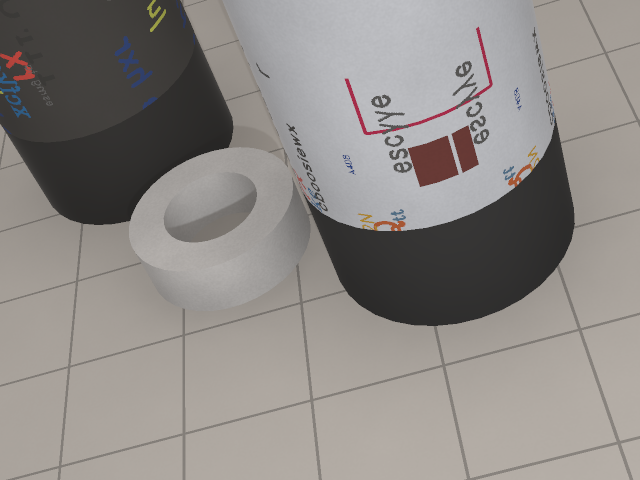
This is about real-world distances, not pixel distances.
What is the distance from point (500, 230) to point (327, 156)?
5.3 cm

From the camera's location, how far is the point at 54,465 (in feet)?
1.125

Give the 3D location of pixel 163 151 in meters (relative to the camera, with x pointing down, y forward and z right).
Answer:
(-0.030, 0.400, -0.054)

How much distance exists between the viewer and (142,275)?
39.1cm

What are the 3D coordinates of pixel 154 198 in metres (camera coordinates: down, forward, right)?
(-0.014, 0.387, -0.055)

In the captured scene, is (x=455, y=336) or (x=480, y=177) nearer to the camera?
(x=480, y=177)

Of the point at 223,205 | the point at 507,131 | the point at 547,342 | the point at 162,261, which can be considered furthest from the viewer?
the point at 223,205

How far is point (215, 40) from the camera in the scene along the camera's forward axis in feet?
1.576

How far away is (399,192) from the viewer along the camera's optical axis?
300 millimetres

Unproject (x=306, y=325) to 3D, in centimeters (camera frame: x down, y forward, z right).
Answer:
(2.6, 35.2, -0.4)

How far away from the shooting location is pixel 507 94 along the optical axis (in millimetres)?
292

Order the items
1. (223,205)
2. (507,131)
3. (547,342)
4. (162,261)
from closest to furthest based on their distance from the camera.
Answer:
(507,131), (547,342), (162,261), (223,205)

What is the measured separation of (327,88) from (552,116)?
2.91 inches

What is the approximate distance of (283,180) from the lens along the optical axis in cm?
37.3

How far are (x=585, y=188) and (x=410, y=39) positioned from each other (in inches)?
4.44

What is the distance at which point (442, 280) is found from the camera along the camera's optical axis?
32.3 cm

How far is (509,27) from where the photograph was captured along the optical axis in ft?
0.931

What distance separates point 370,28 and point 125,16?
12.9 cm

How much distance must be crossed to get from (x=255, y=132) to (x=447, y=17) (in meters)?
0.169

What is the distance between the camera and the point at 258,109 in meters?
0.438

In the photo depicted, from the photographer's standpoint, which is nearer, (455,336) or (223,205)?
(455,336)

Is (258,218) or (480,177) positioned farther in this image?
(258,218)

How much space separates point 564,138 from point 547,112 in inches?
2.57
